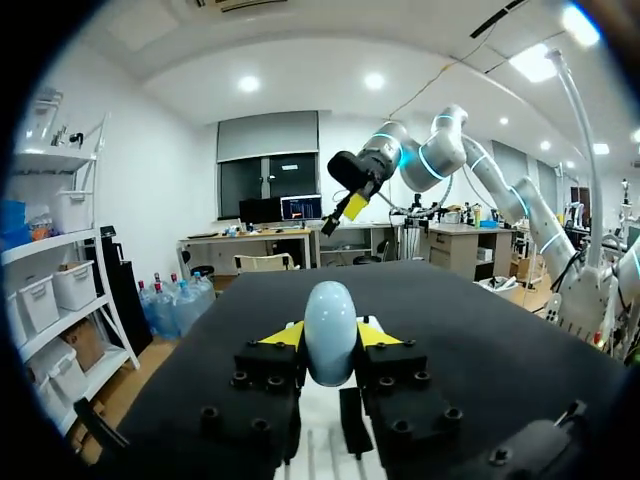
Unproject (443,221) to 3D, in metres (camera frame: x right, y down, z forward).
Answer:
(1.528, -0.305, 2.530)

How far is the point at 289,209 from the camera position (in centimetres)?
274.8

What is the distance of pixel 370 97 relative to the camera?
2.317 m

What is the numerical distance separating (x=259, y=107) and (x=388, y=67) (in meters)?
1.806

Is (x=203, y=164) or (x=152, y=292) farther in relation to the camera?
(x=203, y=164)

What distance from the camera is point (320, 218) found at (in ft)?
9.173

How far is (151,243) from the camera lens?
166.2cm

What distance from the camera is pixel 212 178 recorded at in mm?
2779

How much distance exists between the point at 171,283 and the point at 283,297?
1.681m

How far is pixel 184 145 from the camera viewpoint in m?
2.166

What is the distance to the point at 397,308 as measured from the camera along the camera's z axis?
1.316 ft

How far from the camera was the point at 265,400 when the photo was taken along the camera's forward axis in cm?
5.4

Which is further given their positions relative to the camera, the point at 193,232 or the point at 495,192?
the point at 193,232

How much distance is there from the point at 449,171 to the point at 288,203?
2.502m

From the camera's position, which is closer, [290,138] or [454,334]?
[454,334]

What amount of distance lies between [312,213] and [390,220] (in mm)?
1039

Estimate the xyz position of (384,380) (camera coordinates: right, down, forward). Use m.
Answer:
(0.020, 0.050, 0.064)

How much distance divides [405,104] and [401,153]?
2.798 m

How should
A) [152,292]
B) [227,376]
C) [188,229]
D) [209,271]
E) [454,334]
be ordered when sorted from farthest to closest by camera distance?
[188,229]
[209,271]
[152,292]
[454,334]
[227,376]

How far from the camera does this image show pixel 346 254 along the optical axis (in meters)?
2.872

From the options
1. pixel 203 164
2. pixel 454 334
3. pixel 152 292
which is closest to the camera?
pixel 454 334

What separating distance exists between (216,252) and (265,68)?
2.545 meters

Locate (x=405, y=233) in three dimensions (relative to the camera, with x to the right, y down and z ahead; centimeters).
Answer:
(97.6, -13.8, 259.6)
